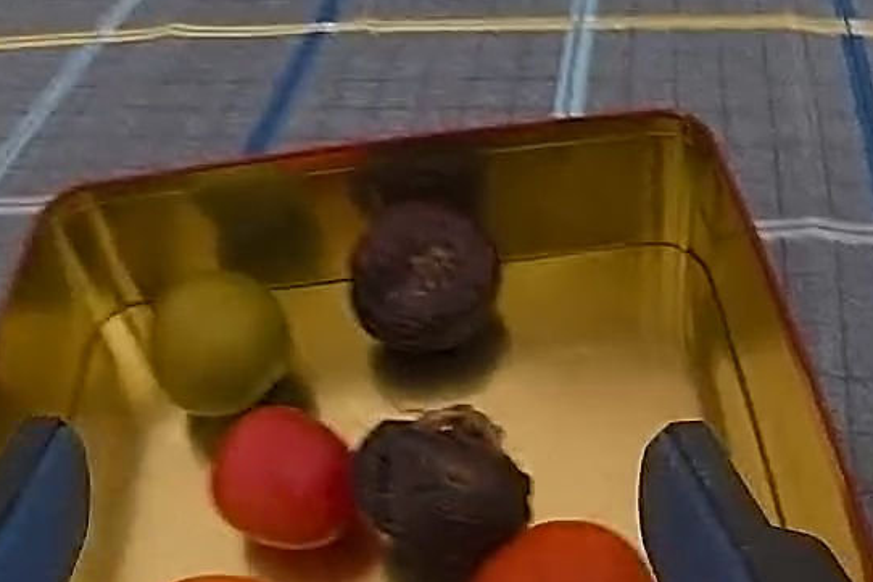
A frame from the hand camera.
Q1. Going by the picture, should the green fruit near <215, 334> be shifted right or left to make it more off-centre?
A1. Left

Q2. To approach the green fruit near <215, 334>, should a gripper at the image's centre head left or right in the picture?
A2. Left

